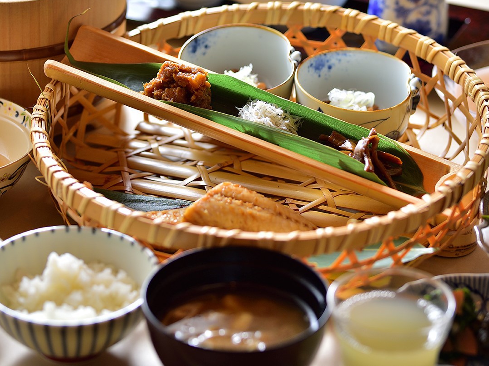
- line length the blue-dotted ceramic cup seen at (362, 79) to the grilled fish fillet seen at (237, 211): 22.7 centimetres
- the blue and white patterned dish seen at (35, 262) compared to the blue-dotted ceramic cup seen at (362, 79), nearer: the blue and white patterned dish
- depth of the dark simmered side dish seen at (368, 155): 62.0 centimetres
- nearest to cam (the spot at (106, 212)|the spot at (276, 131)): the spot at (106, 212)
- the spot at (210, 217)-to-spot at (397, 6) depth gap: 28.1 centimetres
